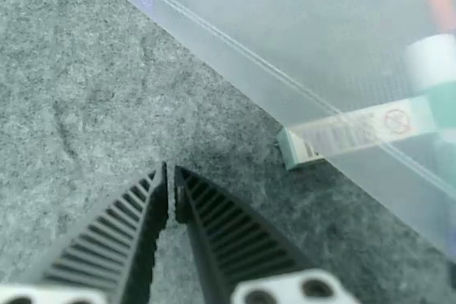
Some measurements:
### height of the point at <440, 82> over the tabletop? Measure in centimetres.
1.7 centimeters

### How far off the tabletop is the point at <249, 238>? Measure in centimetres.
5.7 centimeters

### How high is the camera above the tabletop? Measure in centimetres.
15.6 centimeters

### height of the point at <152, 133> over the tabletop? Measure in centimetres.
0.0 centimeters

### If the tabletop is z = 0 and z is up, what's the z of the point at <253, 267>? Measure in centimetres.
6.5 centimeters

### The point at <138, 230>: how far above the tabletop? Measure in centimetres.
5.5 centimeters

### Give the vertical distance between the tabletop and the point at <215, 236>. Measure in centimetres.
5.5 centimeters

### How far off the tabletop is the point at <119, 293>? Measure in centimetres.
7.3 centimeters

